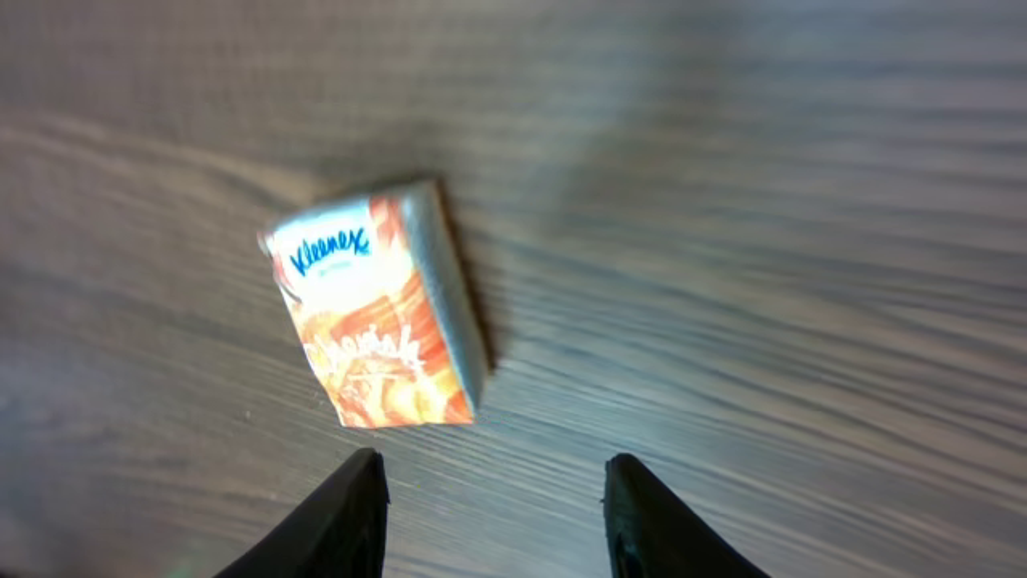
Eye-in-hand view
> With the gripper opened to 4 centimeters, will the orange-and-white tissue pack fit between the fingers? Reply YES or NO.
NO
